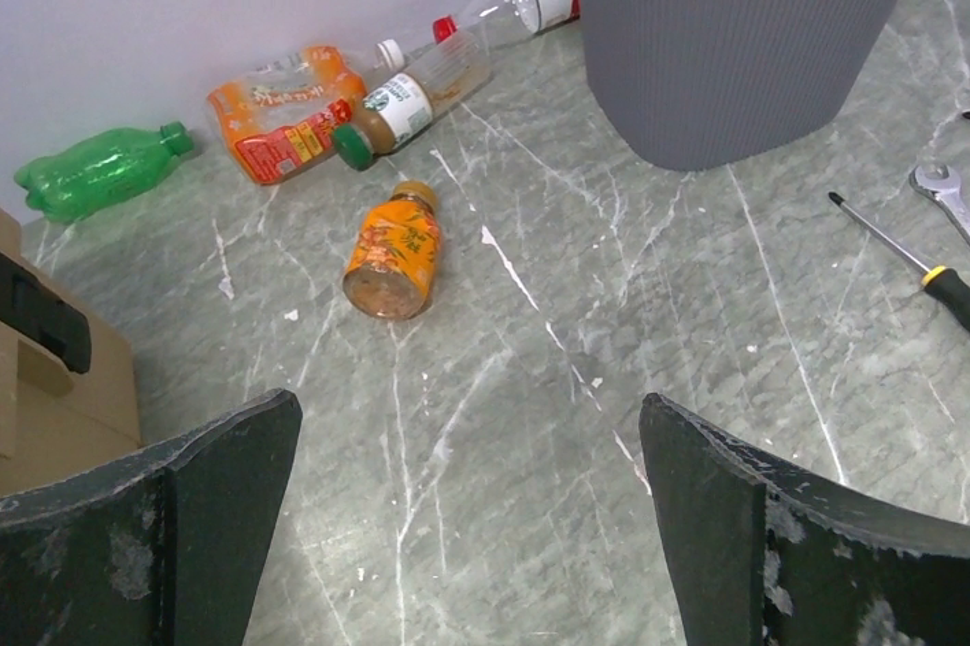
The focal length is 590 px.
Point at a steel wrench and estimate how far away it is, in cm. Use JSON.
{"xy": [935, 181], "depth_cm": 45.8}
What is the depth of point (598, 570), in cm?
36.4
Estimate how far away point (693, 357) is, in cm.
42.2
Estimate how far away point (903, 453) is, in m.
0.37
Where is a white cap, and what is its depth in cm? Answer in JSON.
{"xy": [389, 54], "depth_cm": 58.8}
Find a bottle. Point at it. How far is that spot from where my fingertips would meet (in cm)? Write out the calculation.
Where the fingertips would meet: pixel (467, 401), depth ≈ 14.9 cm
Bottle: pixel (76, 181), depth ≈ 57.2 cm
Ahead = object depth − fingertip depth = 57.2 − 14.9 = 42.3 cm
Right of the fingertips ≈ -40.0 cm
Down from the fingertips ≈ -16.5 cm
Straight-line distance = √(ahead² + right² + down²) = √(42.3² + (-40.0)² + (-16.5)²) = 60.5 cm
